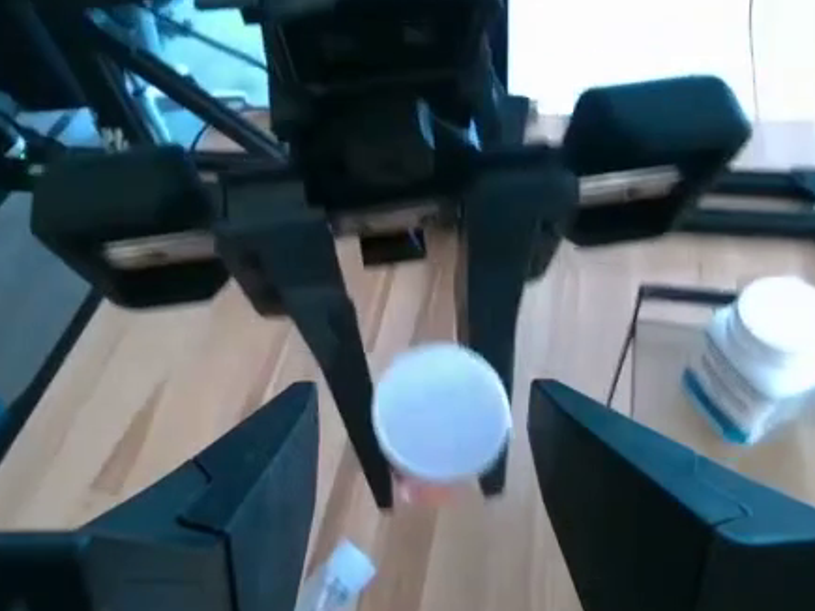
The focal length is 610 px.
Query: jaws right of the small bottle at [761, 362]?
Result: No.
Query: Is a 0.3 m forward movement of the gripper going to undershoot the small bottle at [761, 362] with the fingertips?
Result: No.
